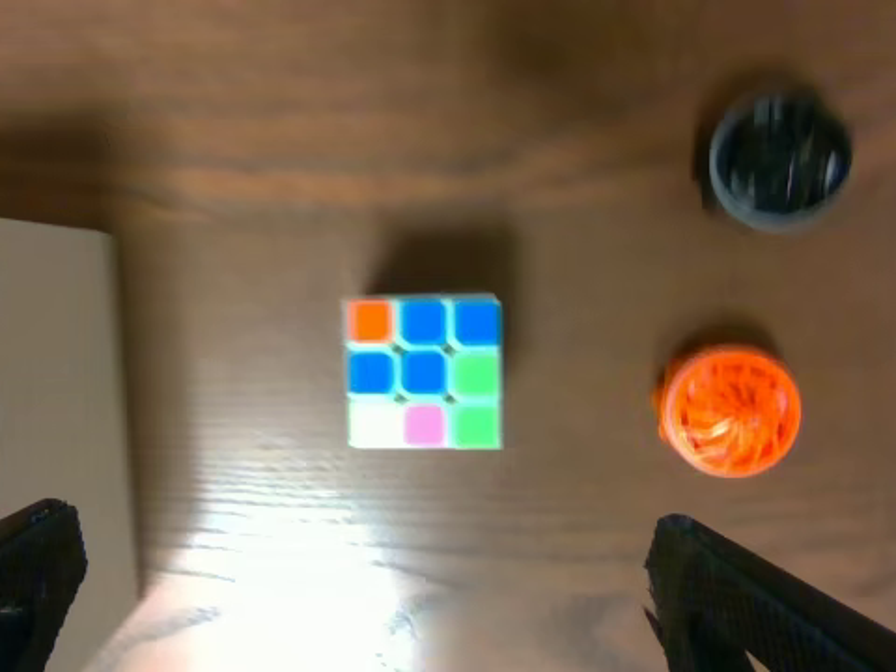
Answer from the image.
TCP to the colourful puzzle cube along tool axis: 12.5 cm
TCP line-up move for the black round cap: right by 16.4 cm, then up by 3.7 cm
forward distance from fingertips along the approach axis to the black round cap: 17.3 cm
TCP lateral offset to the colourful puzzle cube: right by 2.3 cm
